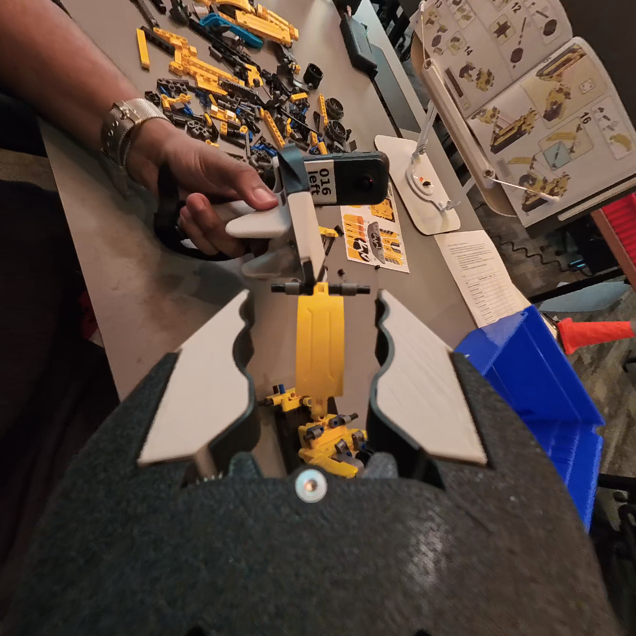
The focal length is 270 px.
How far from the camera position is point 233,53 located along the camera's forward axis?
39.4 centimetres

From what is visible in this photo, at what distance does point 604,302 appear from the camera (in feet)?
5.38

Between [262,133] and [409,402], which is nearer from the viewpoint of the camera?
[409,402]

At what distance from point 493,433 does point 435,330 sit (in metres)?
0.40

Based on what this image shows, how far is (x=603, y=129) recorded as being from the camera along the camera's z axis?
0.32m

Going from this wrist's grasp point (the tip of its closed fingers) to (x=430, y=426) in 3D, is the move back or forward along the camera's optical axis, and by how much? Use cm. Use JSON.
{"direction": "back", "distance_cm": 8.5}

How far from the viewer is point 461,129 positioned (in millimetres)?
385

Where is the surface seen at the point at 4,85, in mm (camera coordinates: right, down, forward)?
(-270, -200, 230)

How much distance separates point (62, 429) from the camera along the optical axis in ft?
0.89

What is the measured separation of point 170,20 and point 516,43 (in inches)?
18.14

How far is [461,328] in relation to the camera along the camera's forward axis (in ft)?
1.57

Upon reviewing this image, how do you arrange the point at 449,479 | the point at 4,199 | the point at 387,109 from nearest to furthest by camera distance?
the point at 449,479 < the point at 4,199 < the point at 387,109

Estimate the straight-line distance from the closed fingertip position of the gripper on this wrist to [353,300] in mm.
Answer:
225

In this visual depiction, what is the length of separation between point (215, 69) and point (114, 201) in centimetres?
25.7

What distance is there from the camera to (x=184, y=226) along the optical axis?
217 mm

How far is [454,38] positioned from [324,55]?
10.48 inches

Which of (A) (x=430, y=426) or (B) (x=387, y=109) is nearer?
(A) (x=430, y=426)

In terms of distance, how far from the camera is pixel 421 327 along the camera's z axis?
4.11 inches

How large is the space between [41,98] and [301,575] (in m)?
0.38

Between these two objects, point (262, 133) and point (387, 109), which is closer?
point (262, 133)

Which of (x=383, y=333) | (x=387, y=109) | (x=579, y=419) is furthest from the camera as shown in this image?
(x=387, y=109)

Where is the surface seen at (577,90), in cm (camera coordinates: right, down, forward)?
(31.0, -27.1, 31.9)

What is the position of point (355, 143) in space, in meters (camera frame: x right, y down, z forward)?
(0.070, -0.322, 0.493)

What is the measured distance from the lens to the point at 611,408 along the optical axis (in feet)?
8.23

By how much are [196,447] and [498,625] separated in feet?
0.20

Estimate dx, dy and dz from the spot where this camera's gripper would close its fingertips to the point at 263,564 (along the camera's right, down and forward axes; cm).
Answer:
(-0.9, 5.4, -11.0)

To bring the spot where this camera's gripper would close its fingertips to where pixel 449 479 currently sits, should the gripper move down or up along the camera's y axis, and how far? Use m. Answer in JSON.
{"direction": "down", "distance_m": 0.049}
